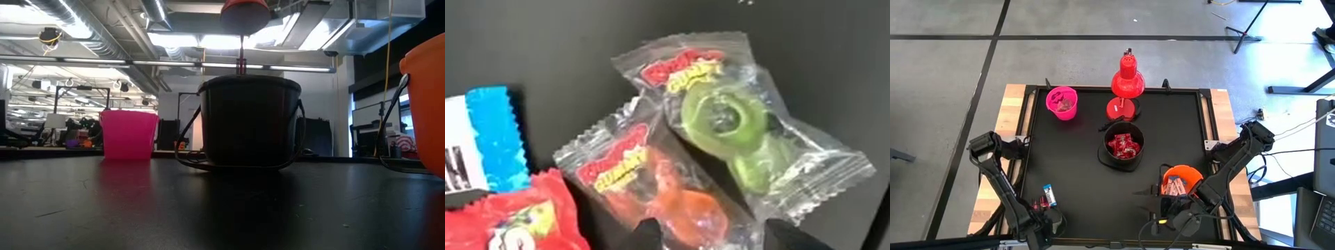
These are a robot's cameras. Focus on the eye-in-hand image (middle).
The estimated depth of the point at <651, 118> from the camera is 0.126 m.
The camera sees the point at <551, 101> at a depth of 0.136 m.
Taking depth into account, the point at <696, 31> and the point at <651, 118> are 0.031 m apart.
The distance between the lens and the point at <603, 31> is 0.133 m.
